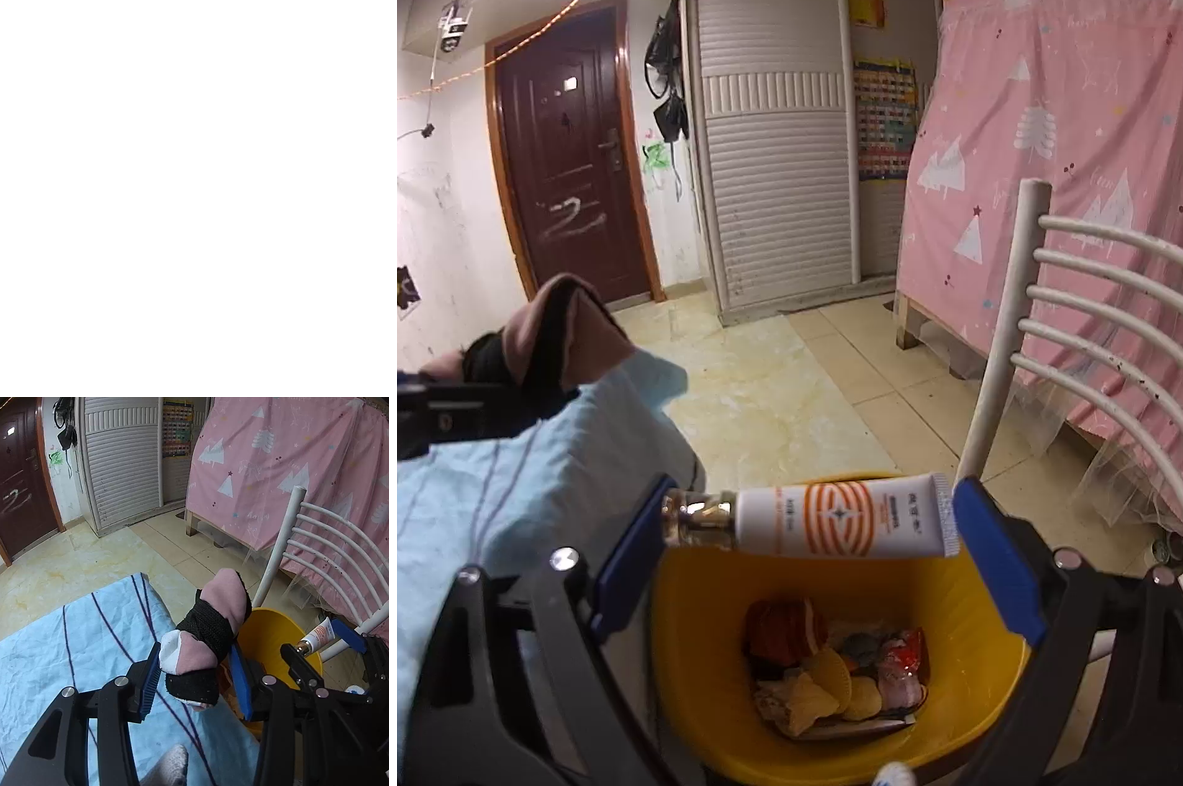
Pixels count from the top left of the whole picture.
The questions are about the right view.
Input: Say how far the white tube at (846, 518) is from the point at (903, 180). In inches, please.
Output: 83.7
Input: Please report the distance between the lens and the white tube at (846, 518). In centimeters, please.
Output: 10.2
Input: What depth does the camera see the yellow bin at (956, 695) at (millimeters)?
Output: 220
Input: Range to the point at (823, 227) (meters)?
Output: 1.767
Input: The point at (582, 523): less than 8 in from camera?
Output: yes
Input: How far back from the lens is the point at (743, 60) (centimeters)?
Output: 118.5
